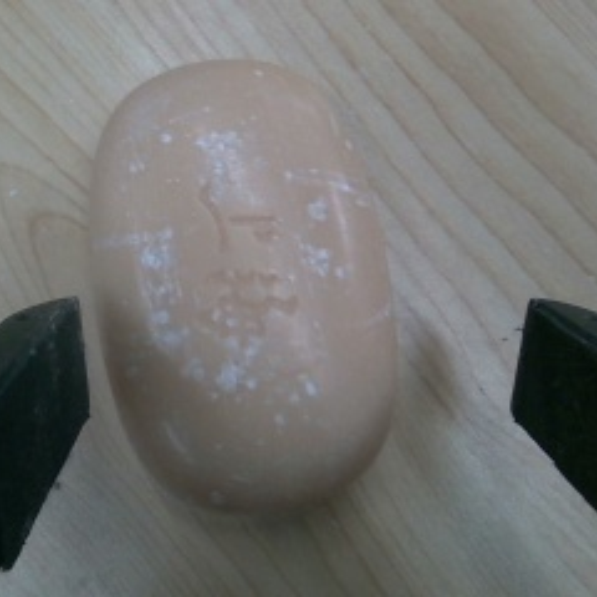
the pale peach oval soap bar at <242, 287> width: 2 inches
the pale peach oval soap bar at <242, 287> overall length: 3 inches
